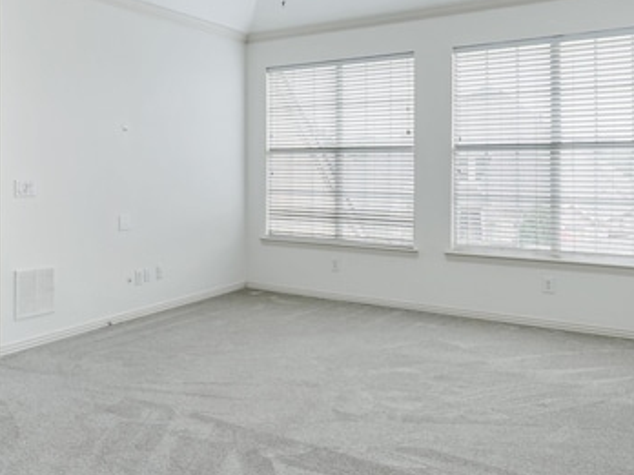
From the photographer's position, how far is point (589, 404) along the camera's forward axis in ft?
13.3

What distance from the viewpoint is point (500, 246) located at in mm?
5998

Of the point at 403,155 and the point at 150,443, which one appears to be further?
the point at 403,155

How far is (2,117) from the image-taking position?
4360mm

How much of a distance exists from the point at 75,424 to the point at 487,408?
219 centimetres

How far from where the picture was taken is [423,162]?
20.2 feet

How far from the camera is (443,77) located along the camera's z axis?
6.00 metres

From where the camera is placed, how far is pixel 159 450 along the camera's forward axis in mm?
3132

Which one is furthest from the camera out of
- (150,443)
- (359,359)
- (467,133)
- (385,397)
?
(467,133)

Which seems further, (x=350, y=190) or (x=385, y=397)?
(x=350, y=190)

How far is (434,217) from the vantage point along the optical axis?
6.15 metres

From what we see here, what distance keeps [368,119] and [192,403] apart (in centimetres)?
357

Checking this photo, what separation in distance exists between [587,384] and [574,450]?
3.54 ft

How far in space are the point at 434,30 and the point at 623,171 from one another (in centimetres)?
191

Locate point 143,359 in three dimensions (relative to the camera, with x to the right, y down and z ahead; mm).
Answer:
(-1173, 814, 4511)

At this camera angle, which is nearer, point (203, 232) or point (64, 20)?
point (64, 20)

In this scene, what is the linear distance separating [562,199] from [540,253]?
0.48m

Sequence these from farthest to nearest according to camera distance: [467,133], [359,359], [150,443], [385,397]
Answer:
[467,133], [359,359], [385,397], [150,443]

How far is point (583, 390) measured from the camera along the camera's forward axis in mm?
4297

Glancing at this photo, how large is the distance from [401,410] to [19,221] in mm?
2831

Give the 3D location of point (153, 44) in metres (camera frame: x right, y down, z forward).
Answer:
(-1.43, -1.70, 5.67)

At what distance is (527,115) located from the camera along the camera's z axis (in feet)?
19.0

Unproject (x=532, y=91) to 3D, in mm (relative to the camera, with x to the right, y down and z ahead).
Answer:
(1765, -1221, 5744)
